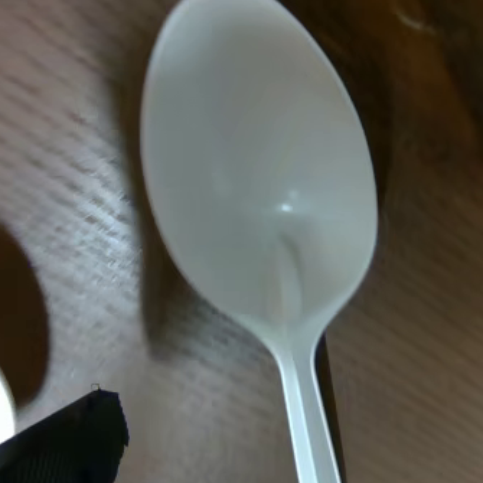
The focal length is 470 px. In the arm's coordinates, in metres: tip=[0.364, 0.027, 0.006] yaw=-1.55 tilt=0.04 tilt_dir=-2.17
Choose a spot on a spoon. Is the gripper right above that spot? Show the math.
Spoon: at (261, 179)
Spot straight below the gripper: (302, 382)
Gap right in the image ≈ -0.007 m
Gap up in the image ≈ 0.046 m
Image right, in the arm's axes = (cos(yaw), sin(yaw)) = (cos(-1.55), sin(-1.55)) = (0.021, -1.000)
Image up, in the arm's axes = (-sin(yaw), cos(yaw)) = (1.000, 0.021)
Move = gap right · image right + gap up · image up = -0.007 · (0.021, -1.000) + 0.046 · (1.000, 0.021) = (0.046, 0.008) m
Target = tip + move = (0.364, 0.027) + (0.046, 0.008) = (0.410, 0.035) m
Length of the move = √(0.046² + 0.008²) = 0.047 m
Lined up (within 0.02 m)? 0.047 ≥ 0.02, so no
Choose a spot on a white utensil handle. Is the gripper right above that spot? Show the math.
White utensil handle: at (312, 444)
Spot straight below the gripper: (302, 382)
Gap right in the image ≈ 0.002 m
Gap up in the image ≈ -0.025 m
Image right, in the arm's axes = (cos(yaw), sin(yaw)) = (cos(-1.55), sin(-1.55)) = (0.021, -1.000)
Image up, in the arm's axes = (-sin(yaw), cos(yaw)) = (1.000, 0.021)
Move = gap right · image right + gap up · image up = 0.002 · (0.021, -1.000) + (-0.025) · (1.000, 0.021) = (-0.025, -0.003) m
Target = tip + move = (0.364, 0.027) + (-0.025, -0.003) = (0.339, 0.024) m
Length of the move = √((-0.025)² + (-0.003)²) = 0.025 m
Lined up (within 0.02 m)? 0.025 ≥ 0.02, so no
